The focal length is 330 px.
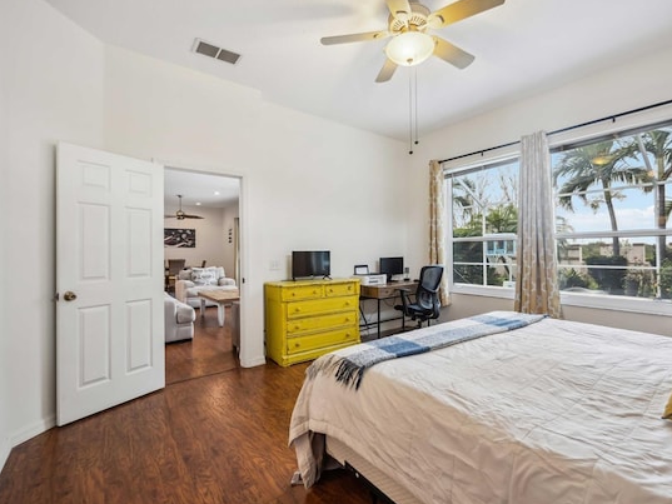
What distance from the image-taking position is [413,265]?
491 centimetres

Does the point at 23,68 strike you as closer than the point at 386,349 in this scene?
No

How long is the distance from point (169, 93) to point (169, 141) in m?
0.44

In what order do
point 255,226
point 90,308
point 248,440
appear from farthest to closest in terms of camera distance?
point 255,226, point 90,308, point 248,440

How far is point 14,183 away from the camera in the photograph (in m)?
2.25

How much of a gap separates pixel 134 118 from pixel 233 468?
2828 mm

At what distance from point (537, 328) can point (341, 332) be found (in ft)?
7.12

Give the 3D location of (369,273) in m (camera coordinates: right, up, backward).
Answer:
(0.49, -0.30, -4.61)

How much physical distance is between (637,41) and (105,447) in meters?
4.85

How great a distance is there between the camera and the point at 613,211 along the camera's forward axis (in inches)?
120

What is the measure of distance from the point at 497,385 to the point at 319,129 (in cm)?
364

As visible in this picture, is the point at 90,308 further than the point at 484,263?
No

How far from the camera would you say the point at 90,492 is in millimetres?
1725

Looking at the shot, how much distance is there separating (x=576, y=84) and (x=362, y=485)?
155 inches

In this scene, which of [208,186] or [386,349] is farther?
[208,186]

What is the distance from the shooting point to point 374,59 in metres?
2.86

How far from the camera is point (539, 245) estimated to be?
130 inches

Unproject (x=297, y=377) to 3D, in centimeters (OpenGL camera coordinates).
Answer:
(-36, -119, -316)

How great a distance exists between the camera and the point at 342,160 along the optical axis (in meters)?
4.39

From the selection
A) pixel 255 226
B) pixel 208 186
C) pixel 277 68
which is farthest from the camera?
pixel 208 186

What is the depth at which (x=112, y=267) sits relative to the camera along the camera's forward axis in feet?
8.72

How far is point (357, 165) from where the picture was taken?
454 centimetres

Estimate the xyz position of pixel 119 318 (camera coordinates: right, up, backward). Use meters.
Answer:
(-1.70, -0.52, -2.69)
